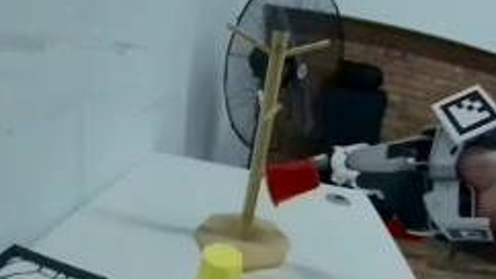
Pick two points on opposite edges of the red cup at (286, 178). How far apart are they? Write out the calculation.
Actual span ≈ 8.4 cm
Edge pixels: (266, 187), (315, 167)
Span in the image = √((315 - 266)² + (187 - 167)²) = 53 px
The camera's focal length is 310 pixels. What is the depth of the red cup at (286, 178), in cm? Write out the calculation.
Distance from the camera = focal length · actual span / span in the image = 310 · 8.4 / 53 = 49.1 cm
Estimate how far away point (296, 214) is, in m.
0.641
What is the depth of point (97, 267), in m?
0.401
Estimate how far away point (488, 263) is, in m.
1.831
